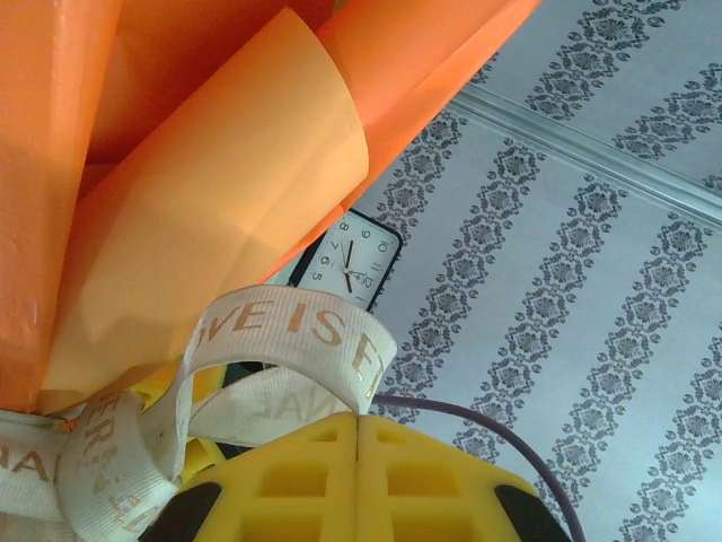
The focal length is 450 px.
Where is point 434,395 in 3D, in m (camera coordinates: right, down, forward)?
(0.125, 0.186, 0.682)

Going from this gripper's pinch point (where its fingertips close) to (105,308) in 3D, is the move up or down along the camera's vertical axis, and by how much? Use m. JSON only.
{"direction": "up", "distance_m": 0.025}

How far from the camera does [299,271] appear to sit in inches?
21.41

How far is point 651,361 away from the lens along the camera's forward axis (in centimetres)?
65.5

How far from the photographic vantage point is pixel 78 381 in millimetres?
123

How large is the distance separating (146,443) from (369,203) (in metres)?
0.616

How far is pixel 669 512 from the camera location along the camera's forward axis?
2.098ft

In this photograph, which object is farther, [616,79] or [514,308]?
[514,308]

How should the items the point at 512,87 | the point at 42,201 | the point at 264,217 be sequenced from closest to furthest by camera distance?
the point at 42,201
the point at 264,217
the point at 512,87

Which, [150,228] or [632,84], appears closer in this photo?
[150,228]

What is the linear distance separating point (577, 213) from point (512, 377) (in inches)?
10.58

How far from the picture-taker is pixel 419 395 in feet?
2.243

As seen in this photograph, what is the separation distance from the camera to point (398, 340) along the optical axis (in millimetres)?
690

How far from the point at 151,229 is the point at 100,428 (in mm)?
56

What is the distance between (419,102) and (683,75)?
1.610 feet

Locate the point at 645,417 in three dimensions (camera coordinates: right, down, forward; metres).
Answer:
(0.434, 0.211, 0.651)

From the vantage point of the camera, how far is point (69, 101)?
0.088 meters

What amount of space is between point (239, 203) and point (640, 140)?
659mm

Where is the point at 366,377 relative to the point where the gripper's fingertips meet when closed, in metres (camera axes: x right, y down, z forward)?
(0.002, -0.011, 0.007)

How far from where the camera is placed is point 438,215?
0.696 meters

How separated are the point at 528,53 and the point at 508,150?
16.6 centimetres

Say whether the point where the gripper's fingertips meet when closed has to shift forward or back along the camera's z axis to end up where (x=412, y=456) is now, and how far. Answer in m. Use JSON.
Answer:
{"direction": "back", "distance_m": 0.021}

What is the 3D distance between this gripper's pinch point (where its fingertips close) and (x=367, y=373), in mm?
14

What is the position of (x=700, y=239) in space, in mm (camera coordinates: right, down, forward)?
(518, -52, 656)

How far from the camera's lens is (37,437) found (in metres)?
0.120

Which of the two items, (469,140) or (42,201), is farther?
(469,140)

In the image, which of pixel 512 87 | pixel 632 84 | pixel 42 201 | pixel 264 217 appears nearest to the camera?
pixel 42 201
